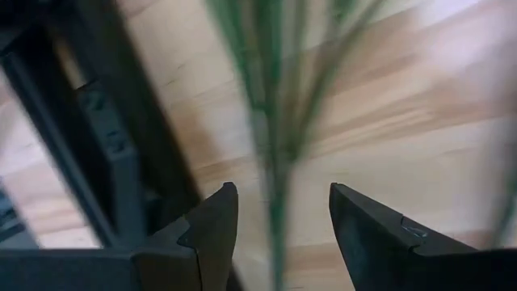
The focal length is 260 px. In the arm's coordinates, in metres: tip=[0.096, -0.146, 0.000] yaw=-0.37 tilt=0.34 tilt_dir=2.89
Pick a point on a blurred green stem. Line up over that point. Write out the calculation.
Blurred green stem: pixel (275, 145)
Where the gripper would land: (291, 179)
Error right in the picture ≈ -0.008 m
Error up in the picture ≈ 0.016 m
Picture right, in the arm's axes = (cos(yaw), sin(yaw)) = (cos(-0.37), sin(-0.37)) = (0.932, -0.362)
Picture up, in the arm's axes = (-sin(yaw), cos(yaw)) = (0.362, 0.932)
Move = error right * picture right + error up * picture up = -0.008 * (0.932, -0.362) + 0.016 * (0.362, 0.932) = (-0.002, 0.018) m
Goal = tip + move = (0.096, -0.146) + (-0.002, 0.018) = (0.094, -0.128) m
Length of the move = sqrt((-0.002)^2 + 0.018^2) = 0.018 m
Lined up already (within 0.02 m)? 0.018 < 0.02, so yes
